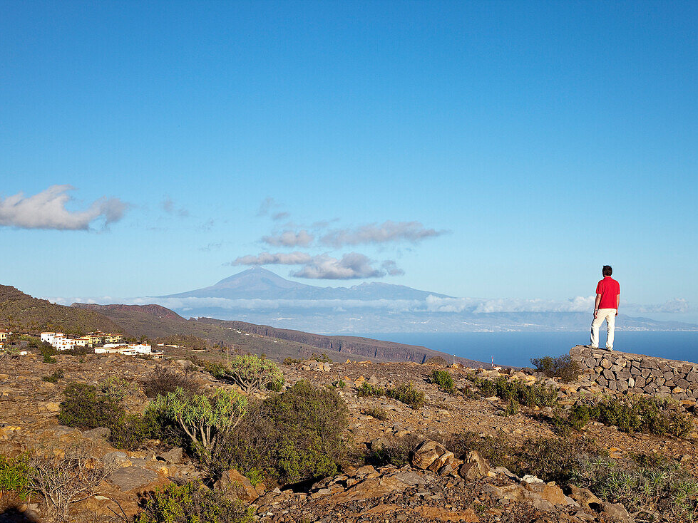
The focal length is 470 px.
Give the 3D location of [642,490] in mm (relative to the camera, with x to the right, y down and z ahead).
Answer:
(3646, 2857, 5881)

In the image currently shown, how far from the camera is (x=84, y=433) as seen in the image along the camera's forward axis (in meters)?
7.66

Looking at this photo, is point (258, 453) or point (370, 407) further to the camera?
point (370, 407)

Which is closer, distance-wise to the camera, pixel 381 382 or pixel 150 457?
pixel 150 457

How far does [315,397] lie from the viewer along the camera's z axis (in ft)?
31.0

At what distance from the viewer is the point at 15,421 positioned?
8.50 meters

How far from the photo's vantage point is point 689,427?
9902mm

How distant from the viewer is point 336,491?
5.83 metres

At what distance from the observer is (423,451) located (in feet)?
22.1

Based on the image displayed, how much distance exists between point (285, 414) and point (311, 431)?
746 mm

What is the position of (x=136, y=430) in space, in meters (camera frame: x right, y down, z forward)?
(-3.57, 2.85, 7.86)

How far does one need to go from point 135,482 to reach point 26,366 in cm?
1132

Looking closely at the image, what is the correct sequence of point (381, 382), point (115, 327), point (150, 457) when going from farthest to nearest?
point (115, 327), point (381, 382), point (150, 457)

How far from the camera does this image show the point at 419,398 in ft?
41.0

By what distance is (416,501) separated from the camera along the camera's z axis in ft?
17.6

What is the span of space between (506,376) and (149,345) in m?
20.8

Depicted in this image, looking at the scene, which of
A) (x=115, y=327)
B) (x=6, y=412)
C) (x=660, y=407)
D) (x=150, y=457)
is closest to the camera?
(x=150, y=457)

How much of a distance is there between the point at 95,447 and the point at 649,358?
50.5 ft

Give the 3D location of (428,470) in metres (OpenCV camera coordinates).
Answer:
(1.09, 2.87, 6.44)

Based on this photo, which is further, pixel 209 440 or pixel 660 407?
pixel 660 407

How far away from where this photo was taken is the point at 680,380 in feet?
45.3

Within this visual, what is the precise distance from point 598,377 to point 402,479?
465 inches

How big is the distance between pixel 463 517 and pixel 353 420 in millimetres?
5781
